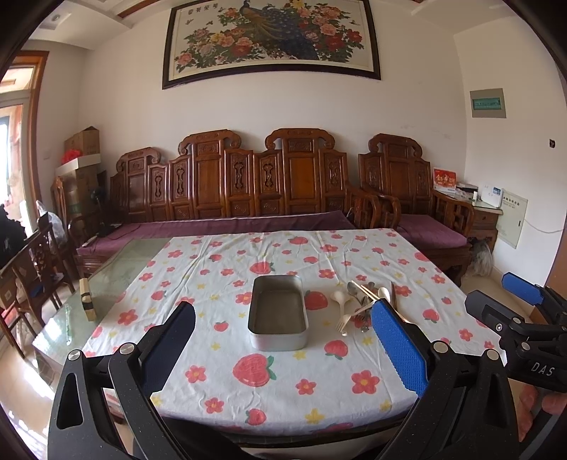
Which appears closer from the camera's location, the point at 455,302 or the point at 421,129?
the point at 455,302

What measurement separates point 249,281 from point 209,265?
18.2 centimetres

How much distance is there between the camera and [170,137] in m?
1.480

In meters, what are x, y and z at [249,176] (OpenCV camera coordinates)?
(-0.248, -0.475, 1.553)

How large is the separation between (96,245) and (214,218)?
946mm

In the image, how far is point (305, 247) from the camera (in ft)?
2.775

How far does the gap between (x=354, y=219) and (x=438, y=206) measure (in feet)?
2.678

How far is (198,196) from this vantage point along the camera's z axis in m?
1.575

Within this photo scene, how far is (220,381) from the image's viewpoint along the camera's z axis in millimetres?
334

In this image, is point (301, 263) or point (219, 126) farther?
point (219, 126)

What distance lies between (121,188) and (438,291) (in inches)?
90.00

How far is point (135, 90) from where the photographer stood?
127.2 cm

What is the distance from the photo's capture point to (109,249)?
1.088 meters

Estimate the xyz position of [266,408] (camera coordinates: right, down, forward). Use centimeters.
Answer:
(-2.8, 28.2, 28.6)

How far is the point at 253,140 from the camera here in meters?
1.528

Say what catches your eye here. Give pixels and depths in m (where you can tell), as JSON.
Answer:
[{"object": "empty rectangular metal tin", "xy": [277, 313], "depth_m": 0.511}, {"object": "cloth", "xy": [276, 388], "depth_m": 0.325}, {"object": "side cabinet", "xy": [485, 219]}, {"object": "carved wooden sofa", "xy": [248, 198], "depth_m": 1.577}, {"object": "glass-topped table", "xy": [116, 269]}, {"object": "small wooden block", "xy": [86, 299]}]

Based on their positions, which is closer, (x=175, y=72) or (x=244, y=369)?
(x=244, y=369)

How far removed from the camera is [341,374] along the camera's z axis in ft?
1.134
